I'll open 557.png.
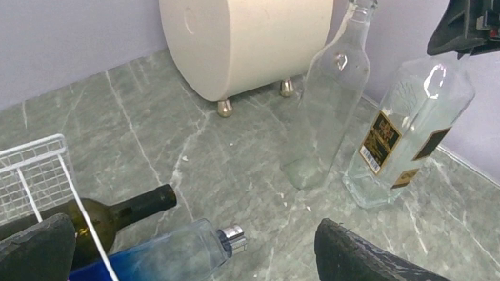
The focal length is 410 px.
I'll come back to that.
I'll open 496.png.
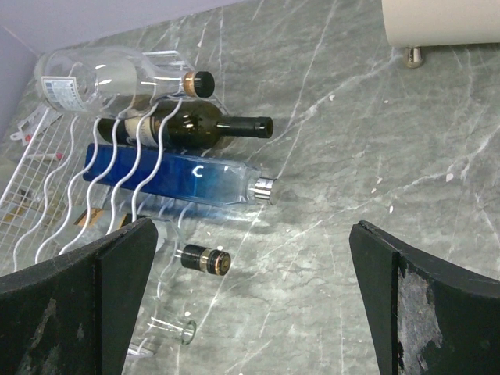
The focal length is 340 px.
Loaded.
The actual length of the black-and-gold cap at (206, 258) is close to 6.2 centimetres.
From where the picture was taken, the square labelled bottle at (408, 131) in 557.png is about 44.4 centimetres away.
